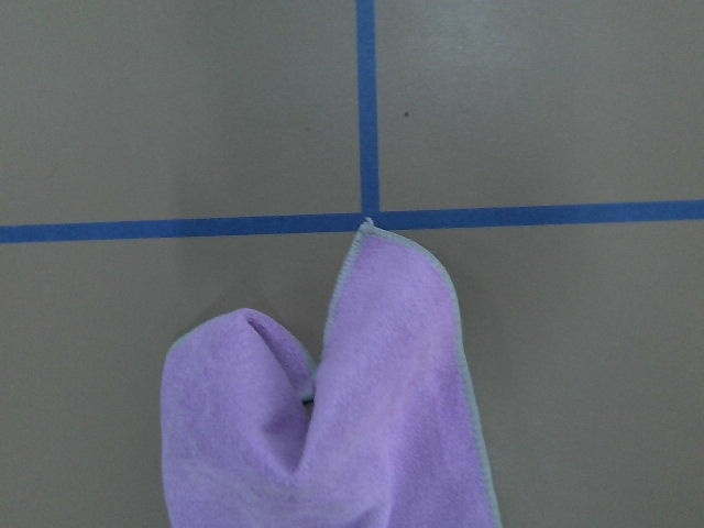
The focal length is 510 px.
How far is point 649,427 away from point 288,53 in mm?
275

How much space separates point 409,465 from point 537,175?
16.7 centimetres

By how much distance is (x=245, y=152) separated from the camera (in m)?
0.281

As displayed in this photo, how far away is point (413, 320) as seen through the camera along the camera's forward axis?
0.239 m

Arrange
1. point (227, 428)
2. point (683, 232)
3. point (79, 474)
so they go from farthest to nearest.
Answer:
1. point (79, 474)
2. point (683, 232)
3. point (227, 428)

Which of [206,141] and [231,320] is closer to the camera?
[231,320]

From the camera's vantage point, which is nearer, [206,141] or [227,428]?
[227,428]

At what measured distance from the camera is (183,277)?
0.285 m

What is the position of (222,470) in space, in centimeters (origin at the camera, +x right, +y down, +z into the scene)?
(-6.0, 9.6, 23.5)

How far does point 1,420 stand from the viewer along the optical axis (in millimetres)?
296

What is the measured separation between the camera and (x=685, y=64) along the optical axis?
0.852ft

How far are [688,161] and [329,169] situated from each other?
18.5 centimetres

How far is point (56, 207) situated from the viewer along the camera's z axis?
29.1 cm

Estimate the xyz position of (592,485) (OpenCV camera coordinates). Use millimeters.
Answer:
(124, 116, 264)

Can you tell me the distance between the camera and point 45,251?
11.51 inches

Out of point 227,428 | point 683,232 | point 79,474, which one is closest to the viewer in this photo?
point 227,428

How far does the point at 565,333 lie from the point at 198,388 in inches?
7.37

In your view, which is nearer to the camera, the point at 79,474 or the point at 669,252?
the point at 669,252

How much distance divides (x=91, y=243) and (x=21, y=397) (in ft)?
0.327

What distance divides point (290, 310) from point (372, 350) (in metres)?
0.065

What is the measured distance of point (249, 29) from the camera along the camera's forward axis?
0.281 meters

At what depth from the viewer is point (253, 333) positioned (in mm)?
249

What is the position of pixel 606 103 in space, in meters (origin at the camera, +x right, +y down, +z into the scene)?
(0.131, -0.082, 0.264)
